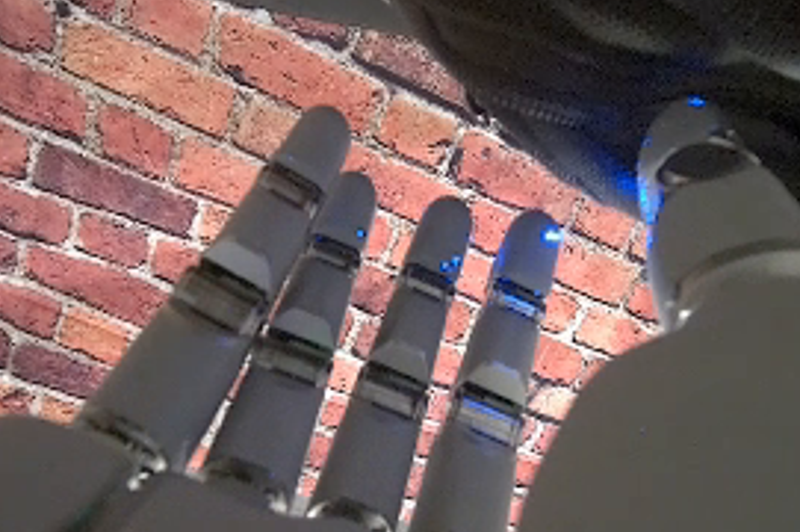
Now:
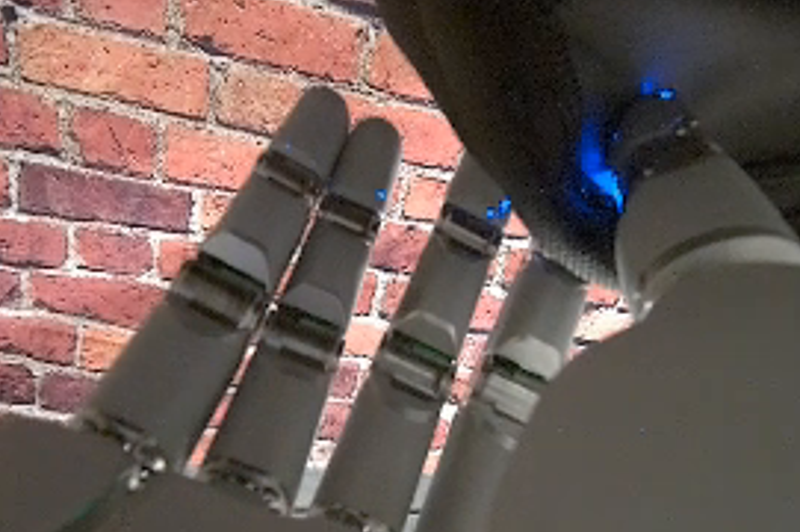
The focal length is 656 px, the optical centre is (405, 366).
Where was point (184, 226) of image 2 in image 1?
[184, 231]
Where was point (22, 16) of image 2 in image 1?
[74, 13]
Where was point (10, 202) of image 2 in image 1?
[25, 175]
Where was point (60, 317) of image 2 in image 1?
[48, 292]
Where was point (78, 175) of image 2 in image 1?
[94, 164]
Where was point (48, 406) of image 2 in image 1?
[19, 374]
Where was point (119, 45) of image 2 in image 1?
[157, 58]
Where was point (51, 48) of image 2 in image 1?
[95, 47]
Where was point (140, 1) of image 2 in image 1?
[184, 24]
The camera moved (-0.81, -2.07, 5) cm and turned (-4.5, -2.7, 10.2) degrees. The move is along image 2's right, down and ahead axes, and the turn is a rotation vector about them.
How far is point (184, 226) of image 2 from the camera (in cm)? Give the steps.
Match in image 1: (184, 231)
Lens distortion: small, but non-square pixels can throw off triangulation
Depth ≈ 79.4 cm
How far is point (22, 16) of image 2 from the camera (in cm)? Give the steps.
Match in image 1: (74, 13)
Lens distortion: small, but non-square pixels can throw off triangulation
Depth ≈ 65.3 cm
